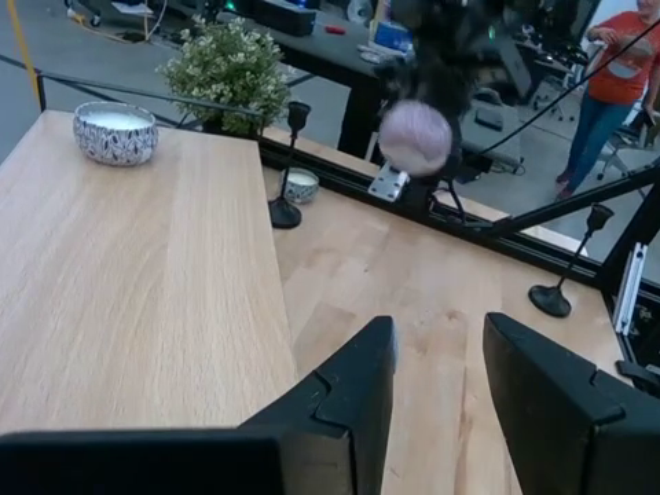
the patterned candle bowl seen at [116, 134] side relative to gripper (left/right): left
the patterned candle bowl forward offset from the jaw tips along the tool axis: 27.0 centimetres
